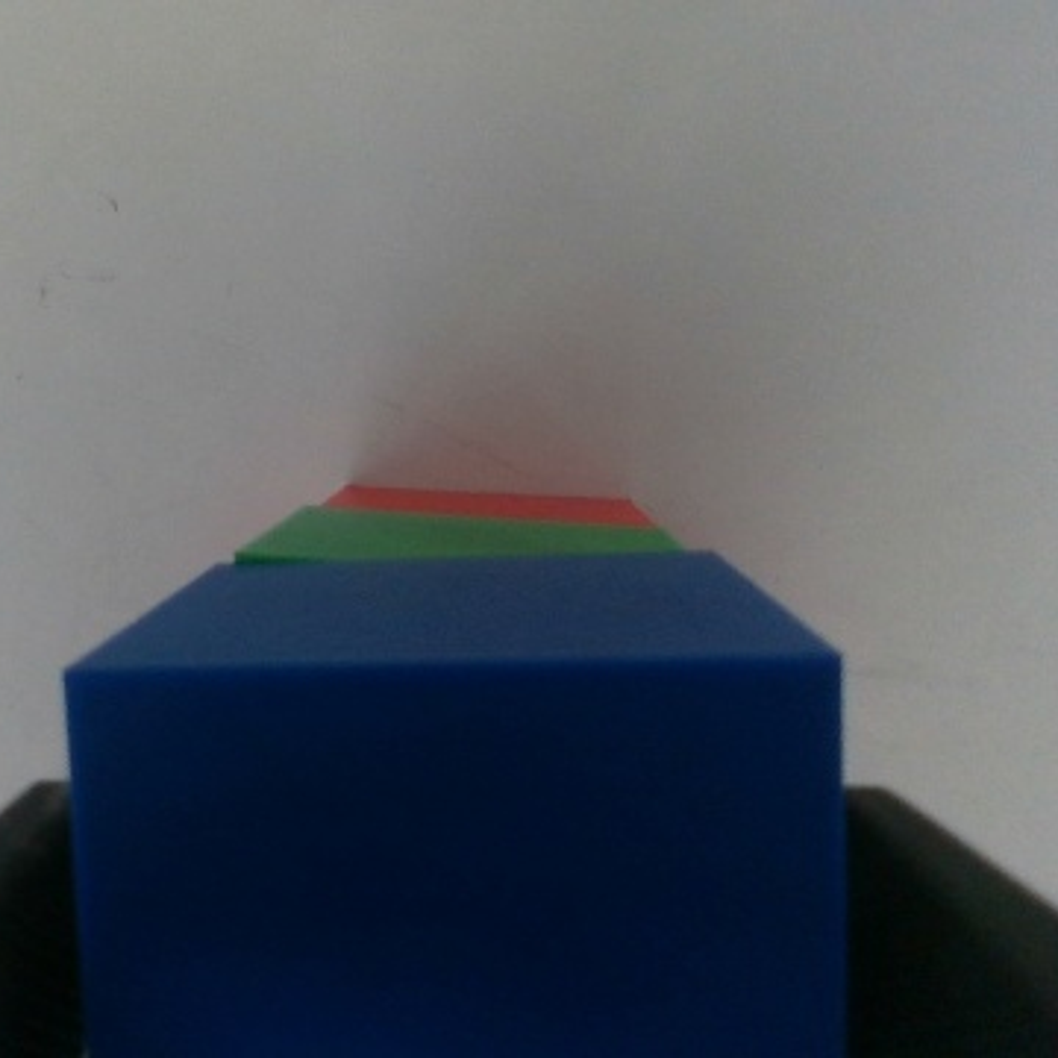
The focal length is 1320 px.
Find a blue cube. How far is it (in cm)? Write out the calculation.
Location: (456, 777)
Opposite edges: (73, 814), (840, 802)
Size in the image = sqrt((840 - 73)**2 + (814 - 802)**2) = 767 px
Real size ~ 5.3 cm
Distance = focal length * real size / size in the image = 1320 * 5.3 / 767 = 9.1 cm
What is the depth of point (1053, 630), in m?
0.223
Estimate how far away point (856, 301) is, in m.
0.221
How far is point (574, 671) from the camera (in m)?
0.089
